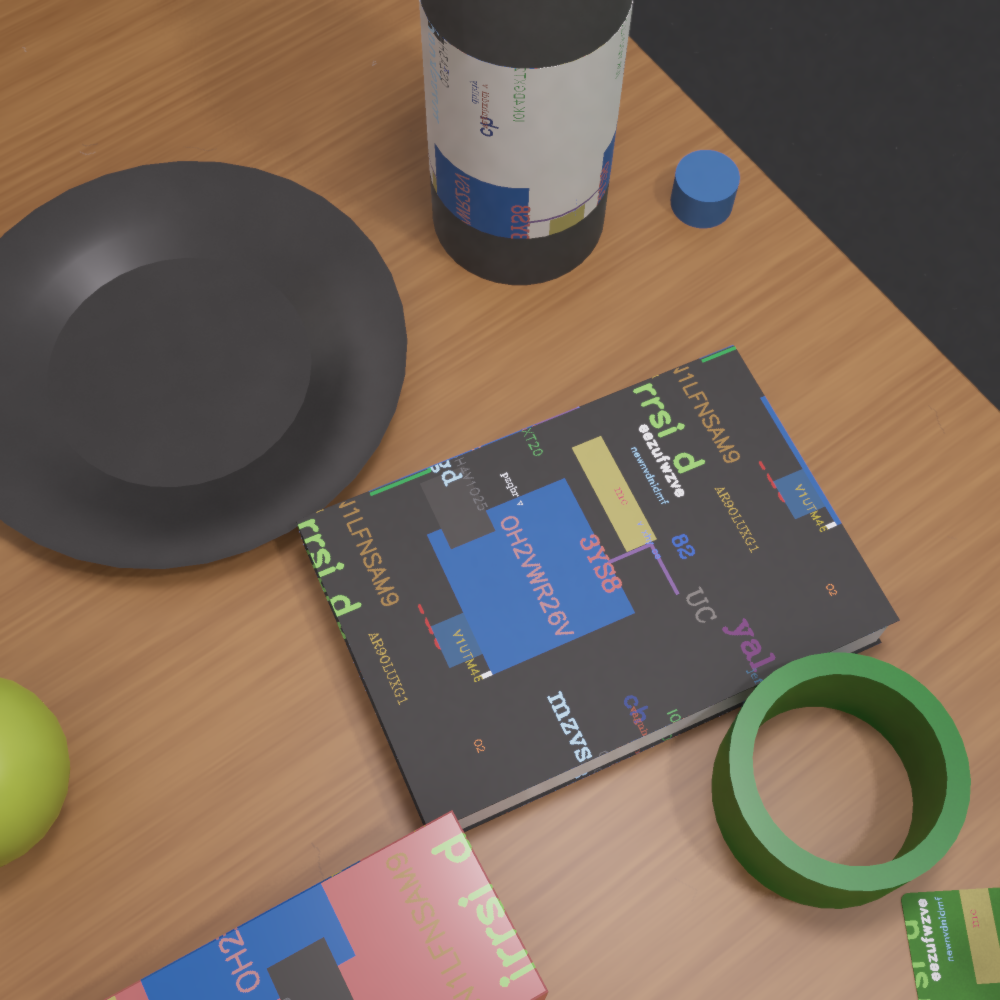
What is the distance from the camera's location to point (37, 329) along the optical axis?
2.185 feet

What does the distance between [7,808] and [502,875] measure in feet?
0.646

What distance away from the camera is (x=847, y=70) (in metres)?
1.906

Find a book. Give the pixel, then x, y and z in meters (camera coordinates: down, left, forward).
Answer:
[588, 587], at (0.037, -0.038, 0.589)

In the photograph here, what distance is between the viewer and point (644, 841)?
1.887 ft

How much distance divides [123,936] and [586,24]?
0.406 meters

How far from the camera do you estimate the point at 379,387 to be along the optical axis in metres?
0.643

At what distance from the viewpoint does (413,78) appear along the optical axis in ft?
2.430

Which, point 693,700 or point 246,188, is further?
point 246,188

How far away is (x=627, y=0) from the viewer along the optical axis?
546 mm

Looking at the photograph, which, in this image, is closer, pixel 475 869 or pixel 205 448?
pixel 475 869

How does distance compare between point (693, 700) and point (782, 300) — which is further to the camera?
point (782, 300)

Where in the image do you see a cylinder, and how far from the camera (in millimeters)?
(704, 188), 685 millimeters

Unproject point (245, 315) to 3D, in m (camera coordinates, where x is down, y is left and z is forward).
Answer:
(-0.090, 0.124, 0.674)

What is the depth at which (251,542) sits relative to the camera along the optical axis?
60.7 cm

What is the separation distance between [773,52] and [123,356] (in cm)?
148.1

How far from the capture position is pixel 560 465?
0.612 meters

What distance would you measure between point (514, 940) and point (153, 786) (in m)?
0.180

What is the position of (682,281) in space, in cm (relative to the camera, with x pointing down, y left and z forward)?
(-10.9, -9.1, 68.9)
